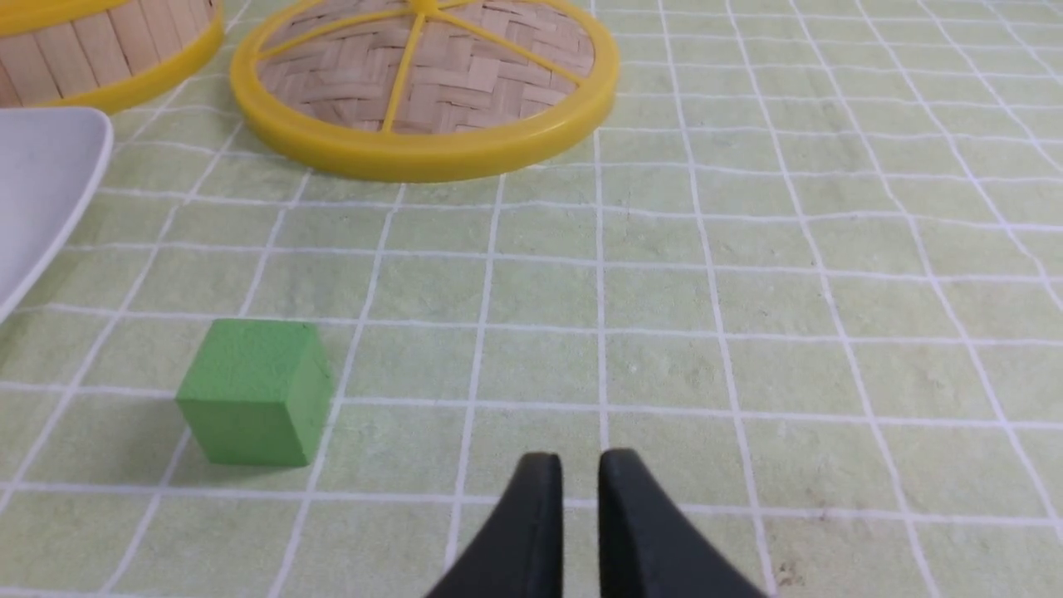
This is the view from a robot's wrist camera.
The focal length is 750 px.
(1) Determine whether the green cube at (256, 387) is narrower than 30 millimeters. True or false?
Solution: false
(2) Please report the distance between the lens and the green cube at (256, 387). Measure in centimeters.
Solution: 23.4 centimeters
